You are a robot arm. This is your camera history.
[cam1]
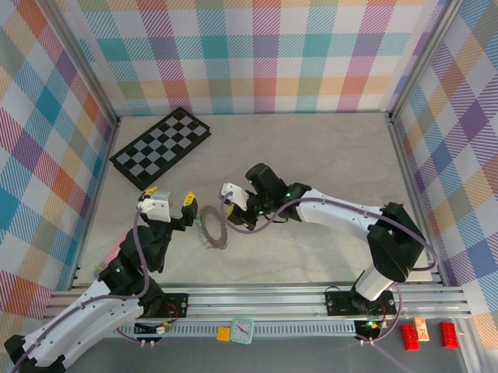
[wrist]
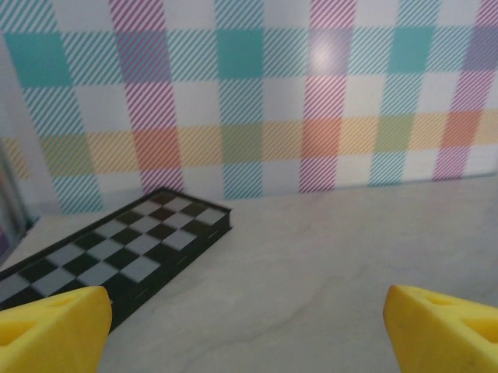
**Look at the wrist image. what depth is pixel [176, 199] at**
60.2 cm

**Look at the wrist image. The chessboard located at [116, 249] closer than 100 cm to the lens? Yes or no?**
yes

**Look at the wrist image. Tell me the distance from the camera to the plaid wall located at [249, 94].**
60.5 cm

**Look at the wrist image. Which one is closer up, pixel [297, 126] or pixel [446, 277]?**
pixel [446, 277]

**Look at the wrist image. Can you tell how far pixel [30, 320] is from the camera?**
7.1 cm

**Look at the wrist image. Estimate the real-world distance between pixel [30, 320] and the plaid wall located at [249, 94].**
57.9 cm

